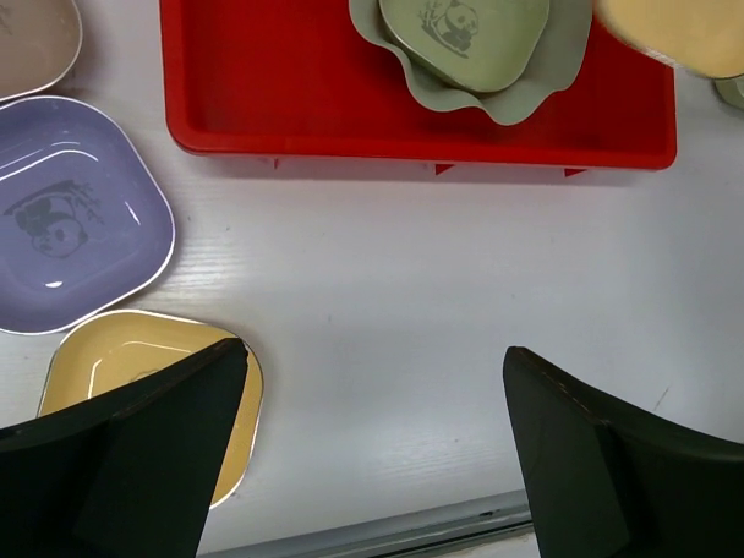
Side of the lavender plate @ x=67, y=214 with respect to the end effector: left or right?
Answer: left
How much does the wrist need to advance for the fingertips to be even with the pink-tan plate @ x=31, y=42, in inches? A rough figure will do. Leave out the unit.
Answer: 11
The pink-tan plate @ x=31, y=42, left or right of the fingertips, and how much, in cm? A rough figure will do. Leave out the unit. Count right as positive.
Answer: -25
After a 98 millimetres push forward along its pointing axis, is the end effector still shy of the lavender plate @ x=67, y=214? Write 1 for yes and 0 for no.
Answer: 1
